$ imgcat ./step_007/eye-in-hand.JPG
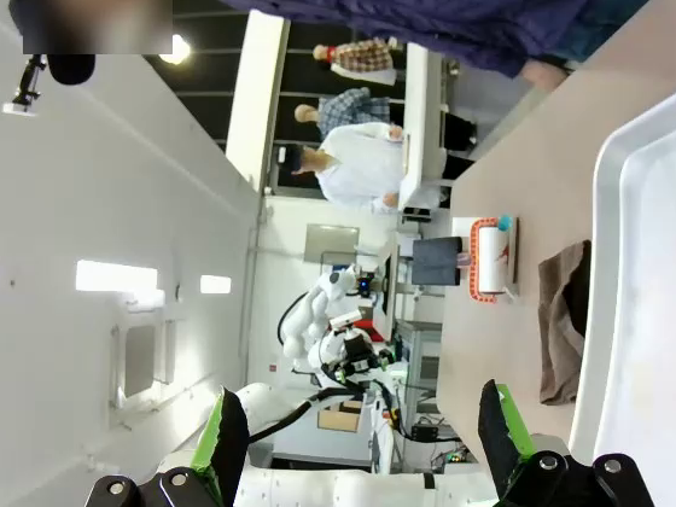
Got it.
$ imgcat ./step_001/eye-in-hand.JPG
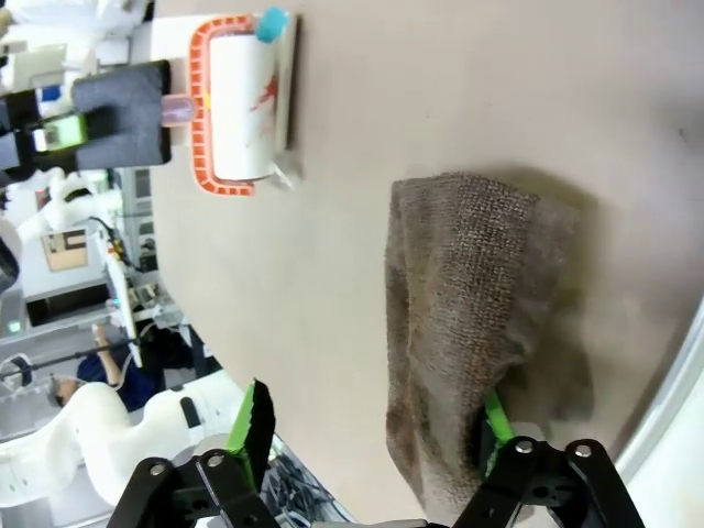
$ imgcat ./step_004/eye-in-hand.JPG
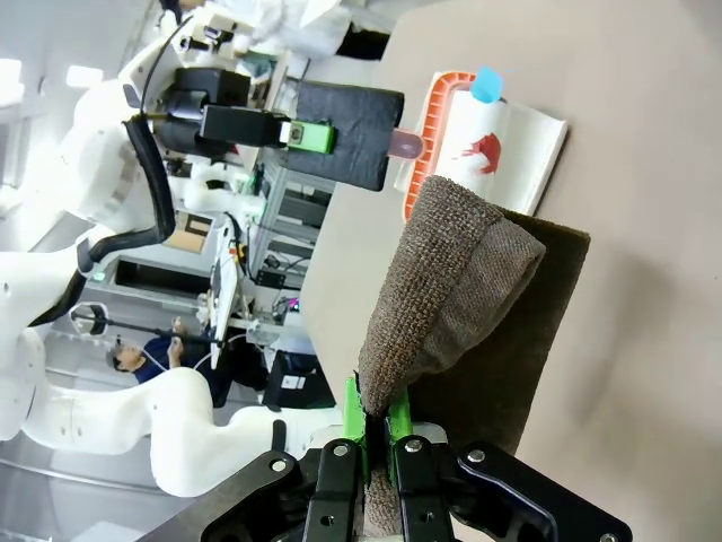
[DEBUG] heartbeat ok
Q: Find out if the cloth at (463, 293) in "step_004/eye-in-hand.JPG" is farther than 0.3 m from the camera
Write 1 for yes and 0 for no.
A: 0
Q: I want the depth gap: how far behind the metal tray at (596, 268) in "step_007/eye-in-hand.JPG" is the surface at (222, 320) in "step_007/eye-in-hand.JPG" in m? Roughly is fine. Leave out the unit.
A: 4.4
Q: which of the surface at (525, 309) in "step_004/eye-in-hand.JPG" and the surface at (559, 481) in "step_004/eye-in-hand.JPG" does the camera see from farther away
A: surface at (559, 481) in "step_004/eye-in-hand.JPG"
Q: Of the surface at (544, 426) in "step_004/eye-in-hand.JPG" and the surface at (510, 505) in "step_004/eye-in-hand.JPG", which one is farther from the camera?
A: surface at (544, 426) in "step_004/eye-in-hand.JPG"
